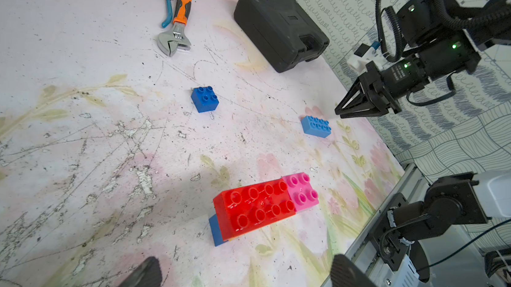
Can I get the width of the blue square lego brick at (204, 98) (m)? 0.035 m
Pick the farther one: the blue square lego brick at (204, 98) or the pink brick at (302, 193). The blue square lego brick
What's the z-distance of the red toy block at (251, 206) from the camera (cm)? 16.0 cm
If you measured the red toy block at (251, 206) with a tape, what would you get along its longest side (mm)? 65 mm
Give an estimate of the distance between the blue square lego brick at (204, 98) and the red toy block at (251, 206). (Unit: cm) 20.8 cm
